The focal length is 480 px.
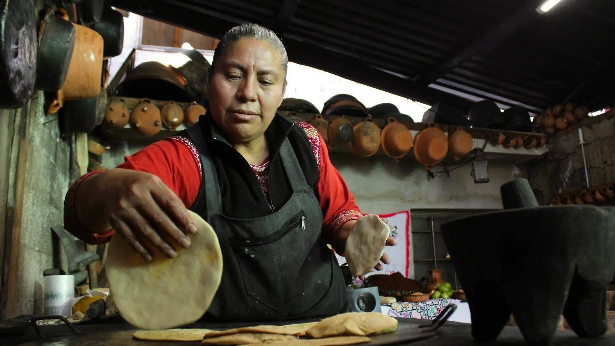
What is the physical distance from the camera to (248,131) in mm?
1673

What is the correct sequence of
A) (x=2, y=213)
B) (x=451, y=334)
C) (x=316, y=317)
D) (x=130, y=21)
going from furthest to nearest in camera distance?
(x=130, y=21), (x=2, y=213), (x=316, y=317), (x=451, y=334)

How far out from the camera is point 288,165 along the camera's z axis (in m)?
1.77

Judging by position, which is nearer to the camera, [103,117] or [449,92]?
[103,117]

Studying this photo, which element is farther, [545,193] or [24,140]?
[545,193]

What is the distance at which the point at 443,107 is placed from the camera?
615 cm

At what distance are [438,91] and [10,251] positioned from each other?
5.35 m

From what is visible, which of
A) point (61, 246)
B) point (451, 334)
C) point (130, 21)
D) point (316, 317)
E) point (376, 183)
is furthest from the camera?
point (130, 21)

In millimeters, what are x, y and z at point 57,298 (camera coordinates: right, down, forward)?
(-1569, 786, 2996)

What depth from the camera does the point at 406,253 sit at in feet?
19.2

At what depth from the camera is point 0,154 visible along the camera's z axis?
2371 mm

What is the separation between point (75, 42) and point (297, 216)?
6.97ft

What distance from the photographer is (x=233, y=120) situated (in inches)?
64.8

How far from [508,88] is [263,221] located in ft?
17.7

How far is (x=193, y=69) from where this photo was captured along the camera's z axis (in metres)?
5.55

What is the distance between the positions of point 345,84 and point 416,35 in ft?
6.13

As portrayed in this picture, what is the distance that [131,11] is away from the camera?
17.1ft

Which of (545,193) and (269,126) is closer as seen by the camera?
(269,126)

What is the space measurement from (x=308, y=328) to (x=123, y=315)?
1.45 ft

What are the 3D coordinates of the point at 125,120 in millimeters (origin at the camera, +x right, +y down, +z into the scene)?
(-1796, -521, 4702)

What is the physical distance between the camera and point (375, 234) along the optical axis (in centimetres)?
137

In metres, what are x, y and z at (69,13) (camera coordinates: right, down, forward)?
(-1.81, -1.21, 3.62)

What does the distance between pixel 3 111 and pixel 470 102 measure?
5.66m
